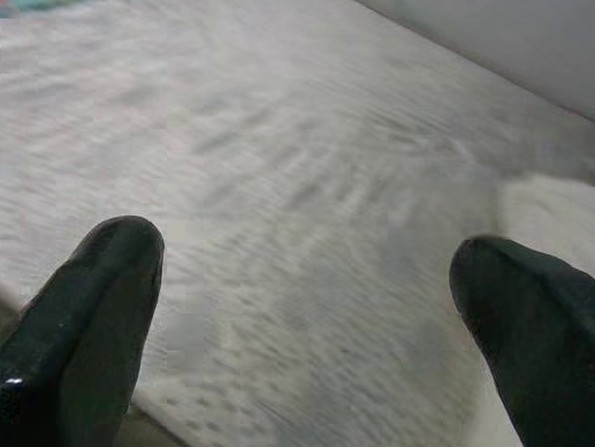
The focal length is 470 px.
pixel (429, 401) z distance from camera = 496 mm.
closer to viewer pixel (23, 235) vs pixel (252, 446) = Pixel (252, 446).
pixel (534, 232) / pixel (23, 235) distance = 588 mm.
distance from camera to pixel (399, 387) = 493 mm.
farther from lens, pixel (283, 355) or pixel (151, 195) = Pixel (151, 195).
